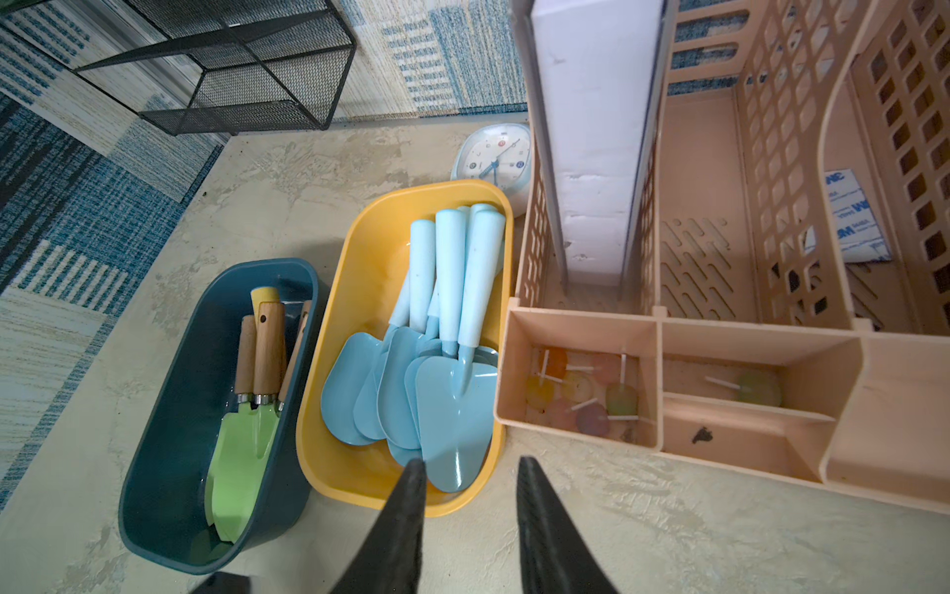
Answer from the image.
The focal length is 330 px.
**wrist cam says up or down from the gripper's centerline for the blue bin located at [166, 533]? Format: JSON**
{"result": "down"}

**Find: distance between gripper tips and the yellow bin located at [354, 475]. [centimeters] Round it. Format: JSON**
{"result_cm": 20}

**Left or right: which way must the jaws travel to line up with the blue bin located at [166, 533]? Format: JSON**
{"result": "left"}

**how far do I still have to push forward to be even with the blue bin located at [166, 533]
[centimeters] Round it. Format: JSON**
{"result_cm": 11}

